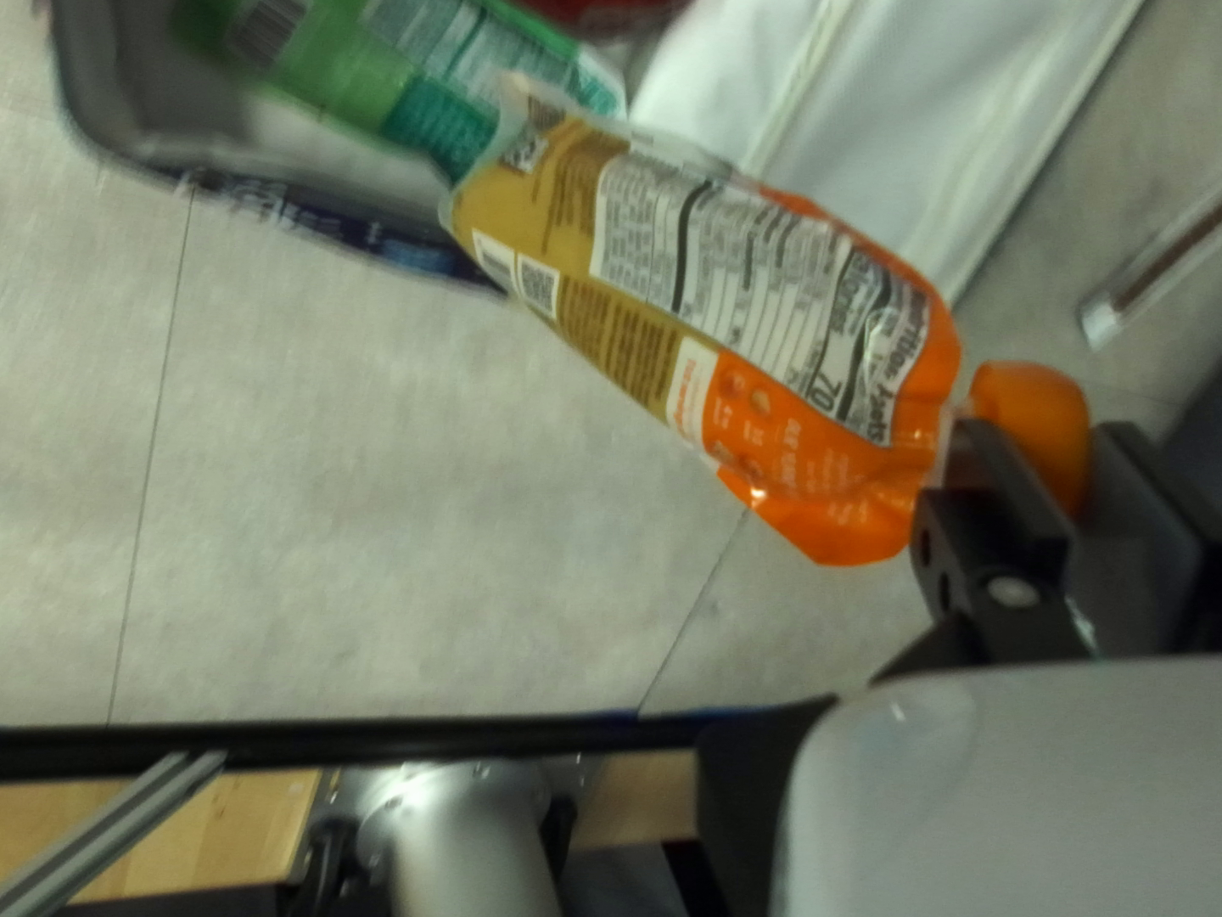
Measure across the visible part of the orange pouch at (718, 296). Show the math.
True size ≈ 5.4 cm
Edges: (631, 398), (803, 198)
Size in the image = √((803 - 631)² + (398 - 198)²) = 264 px
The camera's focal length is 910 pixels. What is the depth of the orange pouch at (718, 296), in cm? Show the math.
Distance = focal length × true size / size in the image = 910 × 5.4 / 264 = 18.6 cm
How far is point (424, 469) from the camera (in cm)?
43.6
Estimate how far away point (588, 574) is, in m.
0.520
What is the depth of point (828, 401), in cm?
16.6
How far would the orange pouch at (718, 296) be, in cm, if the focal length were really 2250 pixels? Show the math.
Distance = focal length × true size / size in the image = 2250 × 5.4 / 264 = 46.0 cm
